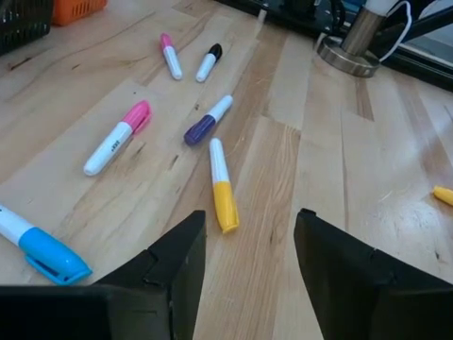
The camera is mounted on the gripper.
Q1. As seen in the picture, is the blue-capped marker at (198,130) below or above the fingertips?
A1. In the picture, the blue-capped marker at (198,130) is above the fingertips.

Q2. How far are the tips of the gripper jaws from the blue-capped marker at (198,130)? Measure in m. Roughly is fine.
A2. Around 0.15 m, I'd say.

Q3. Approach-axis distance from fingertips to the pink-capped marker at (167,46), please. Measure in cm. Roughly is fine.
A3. 26 cm more.

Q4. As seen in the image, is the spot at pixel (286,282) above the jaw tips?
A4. No.

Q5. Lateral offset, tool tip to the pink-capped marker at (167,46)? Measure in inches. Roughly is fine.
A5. It's 3 in left.

